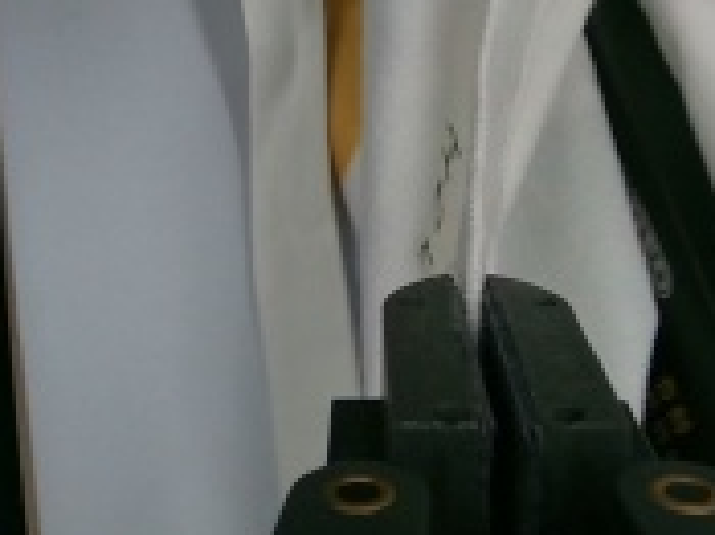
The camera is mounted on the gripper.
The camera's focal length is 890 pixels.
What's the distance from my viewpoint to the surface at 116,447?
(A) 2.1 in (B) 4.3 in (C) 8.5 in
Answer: (C) 8.5 in
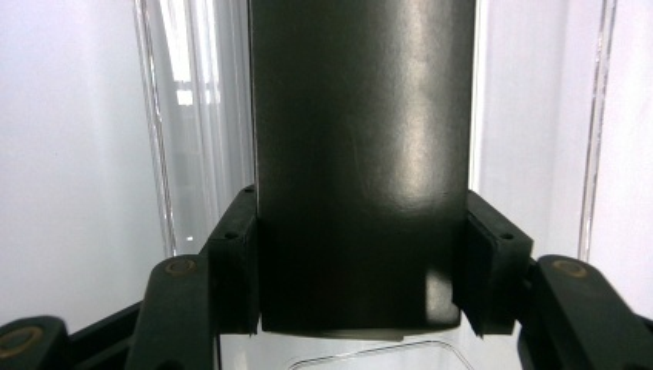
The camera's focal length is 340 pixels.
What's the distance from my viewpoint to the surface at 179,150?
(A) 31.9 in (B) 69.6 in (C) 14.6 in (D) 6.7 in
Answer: (D) 6.7 in
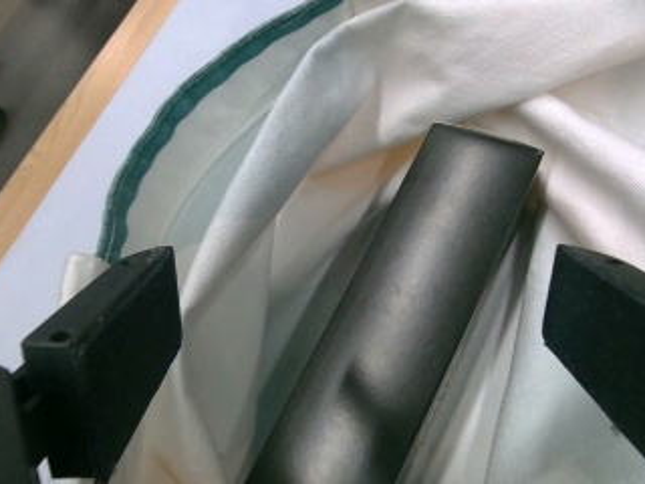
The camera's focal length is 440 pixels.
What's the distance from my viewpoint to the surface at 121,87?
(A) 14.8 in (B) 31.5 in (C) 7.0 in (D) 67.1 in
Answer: (A) 14.8 in
